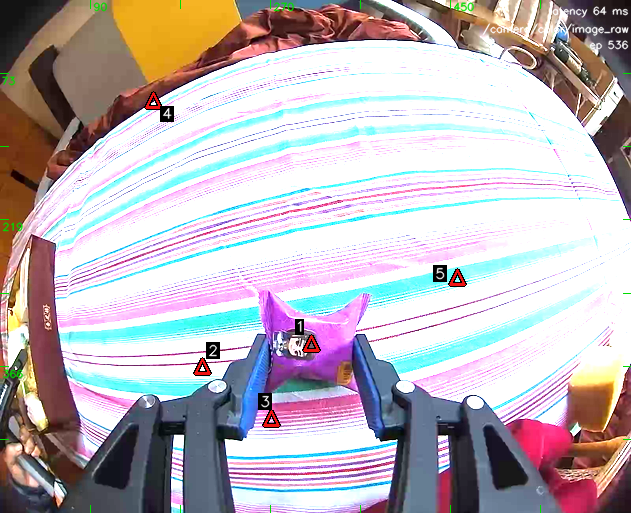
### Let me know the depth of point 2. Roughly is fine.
Its depth is about 0.15 m.

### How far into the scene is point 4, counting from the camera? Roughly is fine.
Approximately 0.25 m.

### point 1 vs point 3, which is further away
Point 3 is more distant.

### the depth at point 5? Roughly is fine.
The camera is 0.14 m from point 5.

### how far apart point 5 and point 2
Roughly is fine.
My estimate is 0.18 m.

